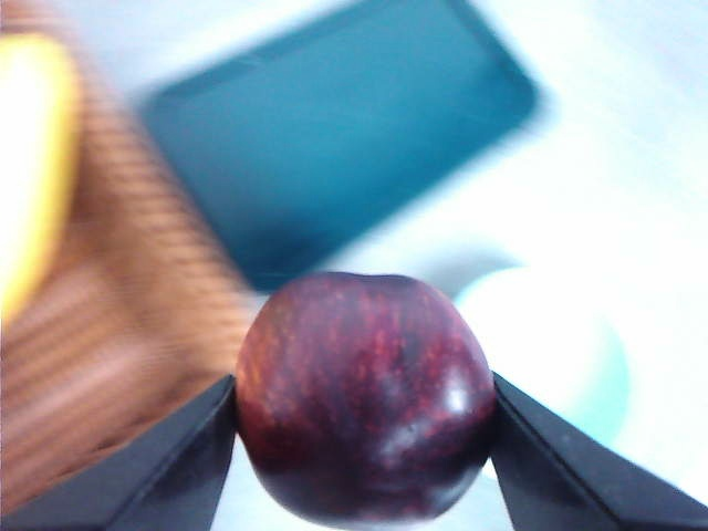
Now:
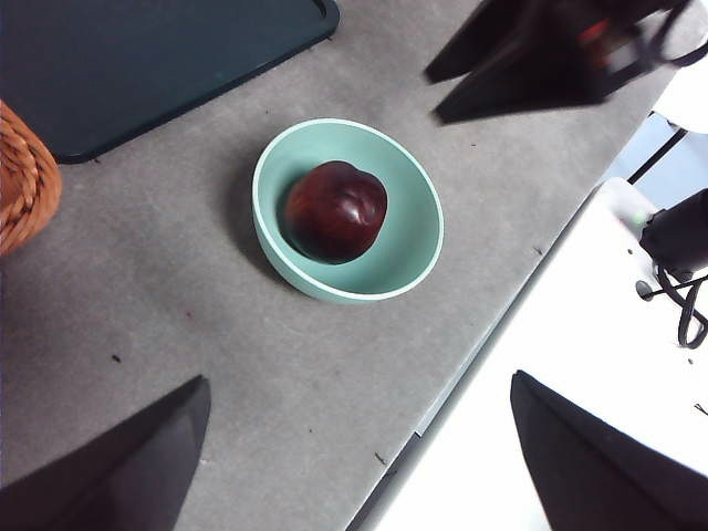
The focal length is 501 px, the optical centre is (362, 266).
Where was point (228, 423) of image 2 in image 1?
out of view
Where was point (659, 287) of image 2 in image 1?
out of view
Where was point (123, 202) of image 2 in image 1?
hidden
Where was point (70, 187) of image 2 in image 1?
hidden
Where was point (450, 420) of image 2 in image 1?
out of view
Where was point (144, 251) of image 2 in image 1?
hidden
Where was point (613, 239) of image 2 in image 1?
out of view
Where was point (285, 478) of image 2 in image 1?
out of view
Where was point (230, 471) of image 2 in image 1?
out of view
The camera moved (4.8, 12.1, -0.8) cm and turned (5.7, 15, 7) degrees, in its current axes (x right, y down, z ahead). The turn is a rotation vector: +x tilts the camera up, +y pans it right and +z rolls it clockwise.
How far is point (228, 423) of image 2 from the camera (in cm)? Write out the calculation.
In image 1: out of view, so can't triangulate
Estimated depth ≈ 27.7 cm
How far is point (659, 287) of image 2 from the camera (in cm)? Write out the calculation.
In image 1: out of view, so can't triangulate
Estimated depth ≈ 45.7 cm
